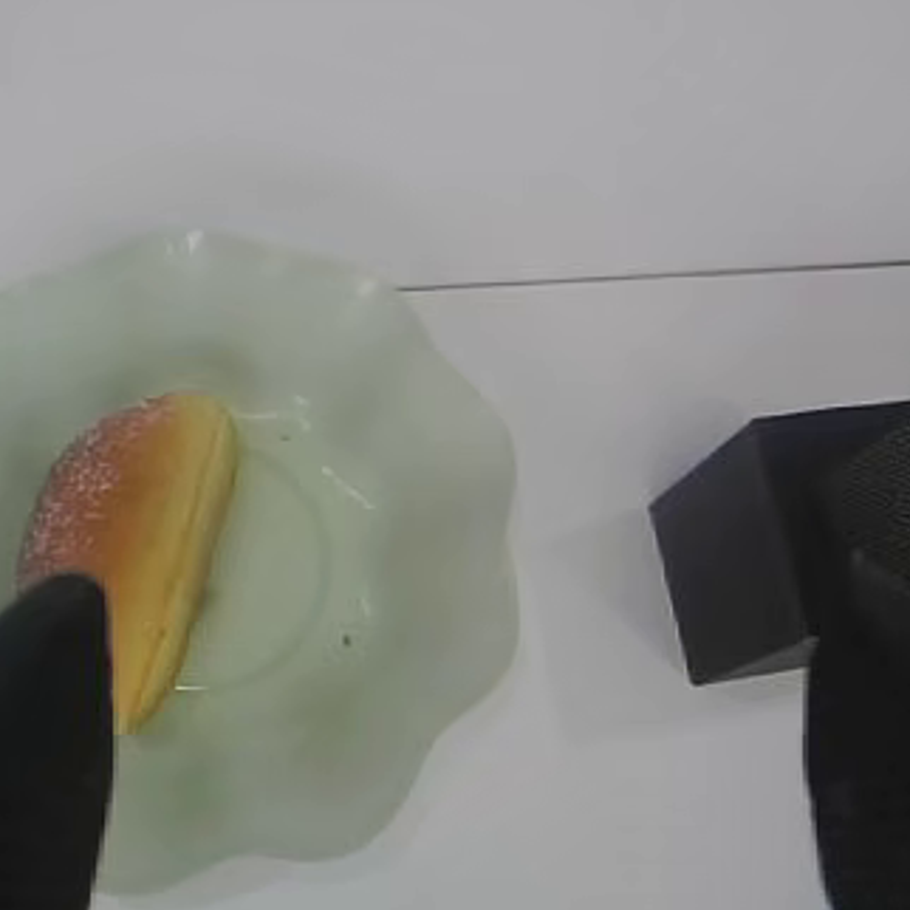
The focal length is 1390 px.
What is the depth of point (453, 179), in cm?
59.9
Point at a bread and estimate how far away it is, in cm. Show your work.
Location: (131, 512)
Opposite edges: (29, 522), (205, 576)
Size in pixels = sqrt((205 - 29)^2 + (576 - 522)^2) = 184 px
True size ≈ 6.0 cm
Depth = focal length * true size / size in pixels = 1390 * 6.0 / 184 = 45.3 cm
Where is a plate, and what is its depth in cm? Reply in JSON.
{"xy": [357, 625], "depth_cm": 51.2}
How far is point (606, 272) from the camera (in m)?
0.595
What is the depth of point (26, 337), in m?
0.487
